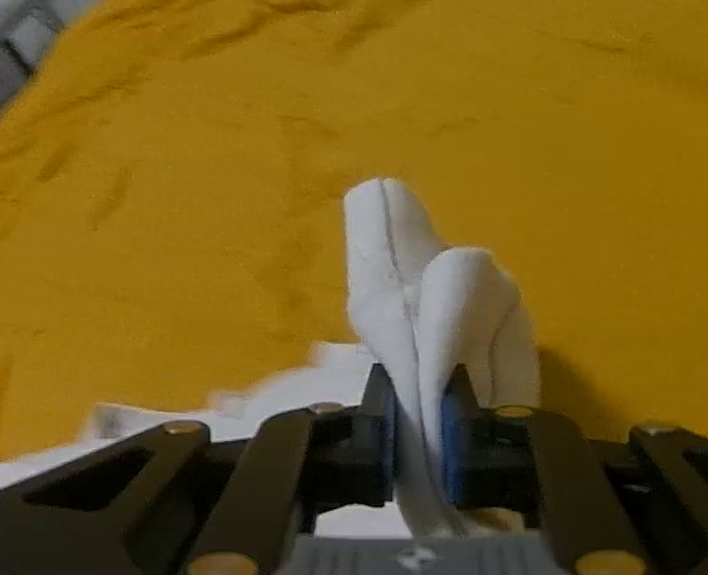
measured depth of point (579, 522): 2.6 inches
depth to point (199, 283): 16.9 inches
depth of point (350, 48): 21.8 inches
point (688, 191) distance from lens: 10.2 inches
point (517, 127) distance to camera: 14.0 inches
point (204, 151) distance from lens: 22.9 inches
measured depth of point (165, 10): 38.8 inches
